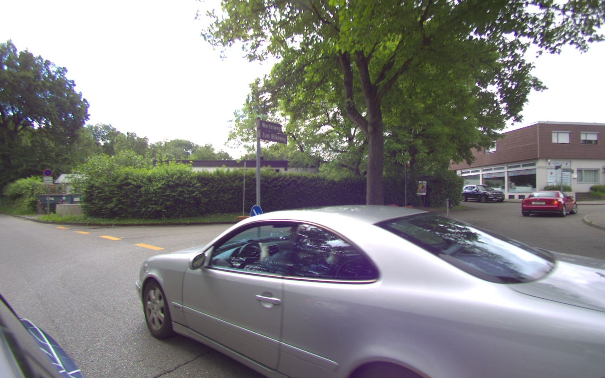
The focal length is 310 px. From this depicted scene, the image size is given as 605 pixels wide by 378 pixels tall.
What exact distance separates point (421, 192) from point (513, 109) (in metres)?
12.5

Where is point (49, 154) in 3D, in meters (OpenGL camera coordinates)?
(-28.18, 3.67, -35.70)

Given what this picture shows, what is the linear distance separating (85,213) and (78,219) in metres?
0.59

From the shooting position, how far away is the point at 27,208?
23.5 metres

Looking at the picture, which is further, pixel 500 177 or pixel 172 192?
pixel 500 177

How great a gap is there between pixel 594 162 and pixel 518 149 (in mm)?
6389

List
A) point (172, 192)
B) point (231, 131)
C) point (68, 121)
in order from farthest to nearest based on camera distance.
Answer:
point (68, 121), point (231, 131), point (172, 192)

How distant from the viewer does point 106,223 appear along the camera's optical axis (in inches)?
619

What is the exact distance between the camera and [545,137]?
2886 cm

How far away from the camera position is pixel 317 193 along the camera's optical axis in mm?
19276

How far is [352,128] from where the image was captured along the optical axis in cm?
1552

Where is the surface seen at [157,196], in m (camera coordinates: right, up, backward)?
(-7.07, -0.39, -15.82)

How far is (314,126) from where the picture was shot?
1912 centimetres

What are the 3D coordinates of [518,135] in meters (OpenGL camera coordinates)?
(21.91, 5.01, -31.19)

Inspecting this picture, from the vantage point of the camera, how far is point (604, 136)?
2947cm

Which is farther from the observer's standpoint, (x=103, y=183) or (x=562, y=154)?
(x=562, y=154)

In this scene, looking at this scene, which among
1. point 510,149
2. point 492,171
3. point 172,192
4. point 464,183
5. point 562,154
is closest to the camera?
point 172,192

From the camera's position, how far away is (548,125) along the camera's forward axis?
29.0 m

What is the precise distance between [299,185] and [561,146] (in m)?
26.5

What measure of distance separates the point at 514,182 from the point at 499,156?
20.8 ft

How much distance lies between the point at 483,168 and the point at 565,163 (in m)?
7.94

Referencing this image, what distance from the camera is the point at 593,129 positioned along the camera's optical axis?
2933cm

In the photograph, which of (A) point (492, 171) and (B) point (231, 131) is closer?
(B) point (231, 131)
